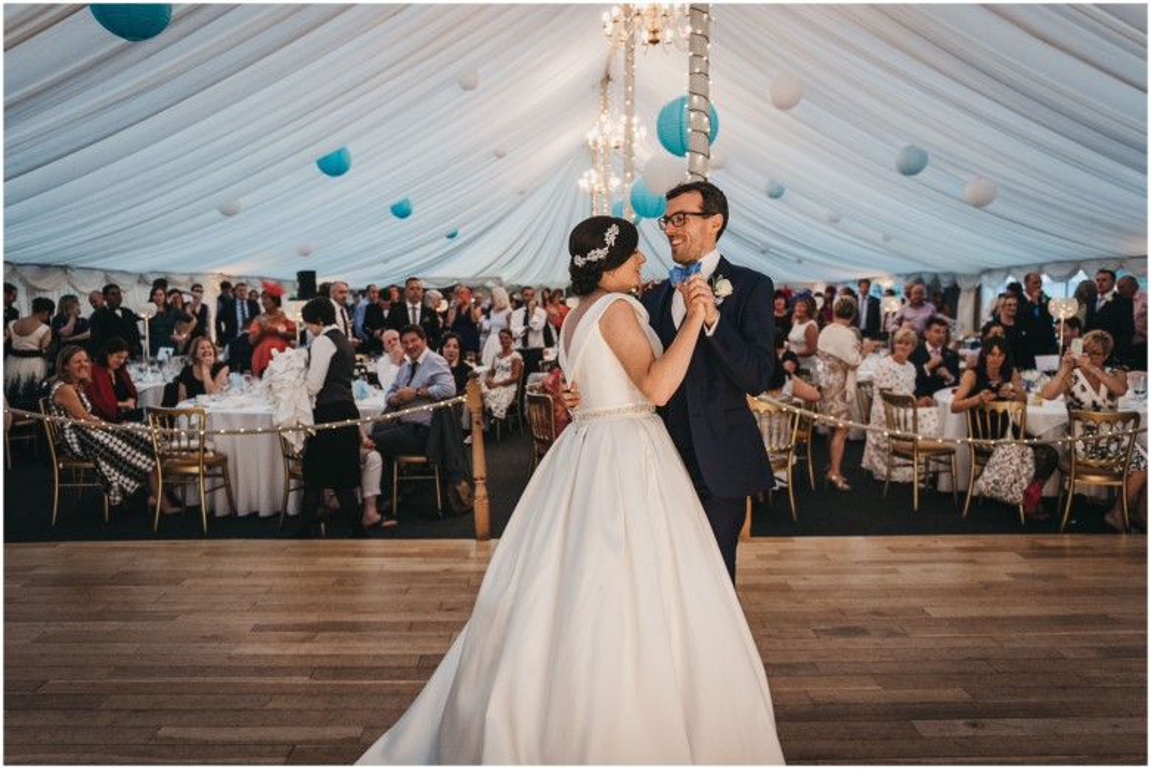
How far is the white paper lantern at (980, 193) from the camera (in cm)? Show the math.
Edges: (963, 193), (997, 193)
Real size ≈ 29.2 cm
Size in pixels = 997 - 963 = 34 px
Focal length ≈ 860 px
Depth = focal length · real size / size in pixels = 860 · 29.2 / 34 = 738.6 cm
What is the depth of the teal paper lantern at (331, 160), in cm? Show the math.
Edges: (318, 170), (350, 154)
Real size ≈ 29.5 cm
Size in pixels = √((350 - 318)² + (170 - 154)²) = 36 px
Depth = focal length · real size / size in pixels = 860 · 29.5 / 36 = 704.7 cm
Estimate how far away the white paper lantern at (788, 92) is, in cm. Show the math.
Edges: (784, 73), (784, 111)
Real size ≈ 26.3 cm
Size in pixels = 111 - 73 = 38 px
Depth = focal length · real size / size in pixels = 860 · 26.3 / 38 = 595.2 cm
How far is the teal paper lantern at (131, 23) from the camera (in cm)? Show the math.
Edges: (90, 12), (173, 12)
Real size ≈ 32.9 cm
Size in pixels = 173 - 90 = 83 px
Depth = focal length · real size / size in pixels = 860 · 32.9 / 83 = 340.9 cm
